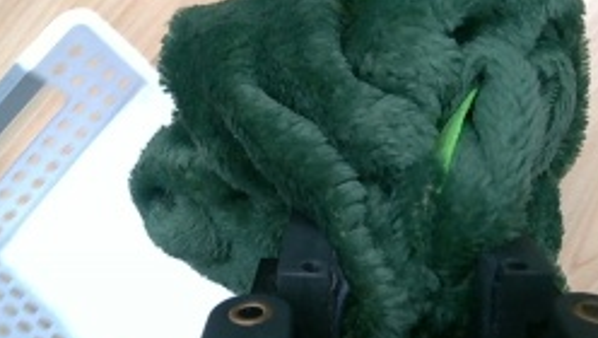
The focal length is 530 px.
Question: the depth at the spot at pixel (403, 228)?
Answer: 7.6 centimeters

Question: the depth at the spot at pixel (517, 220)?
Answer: 8.1 centimeters

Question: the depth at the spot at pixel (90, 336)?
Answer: 33.3 centimeters

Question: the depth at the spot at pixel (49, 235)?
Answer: 35.6 centimeters

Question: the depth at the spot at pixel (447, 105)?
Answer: 7.6 centimeters

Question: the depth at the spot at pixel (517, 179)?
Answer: 7.9 centimeters

